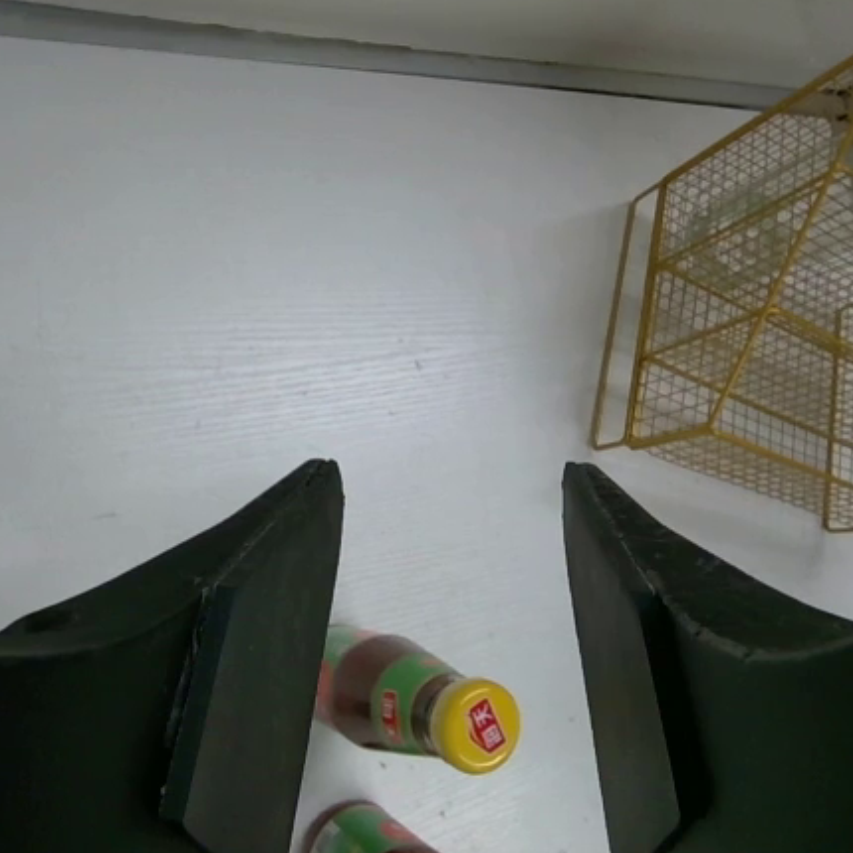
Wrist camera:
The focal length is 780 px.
sideways alignment to the yellow-green cap @ column 473, row 725 - 0.3 centimeters to the right
